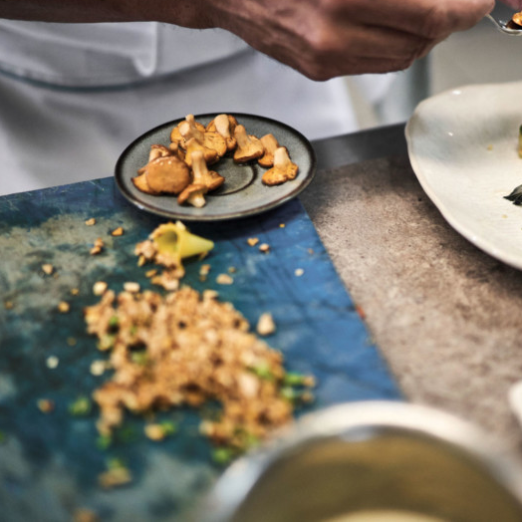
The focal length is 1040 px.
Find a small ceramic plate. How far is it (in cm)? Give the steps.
Position in the image: (236, 175)
Opposite edges: (115, 181), (314, 165)
Apparent span = √((314 − 115)² + (181 − 165)²) = 200 px
Physical span ≈ 11.5 cm
Distance from the camera = focal length × physical span ÷ apparent span = 1040 × 11.5 ÷ 200 = 59.8 cm
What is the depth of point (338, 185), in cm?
65.9
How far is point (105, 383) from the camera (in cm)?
50.0
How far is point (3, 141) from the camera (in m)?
0.775
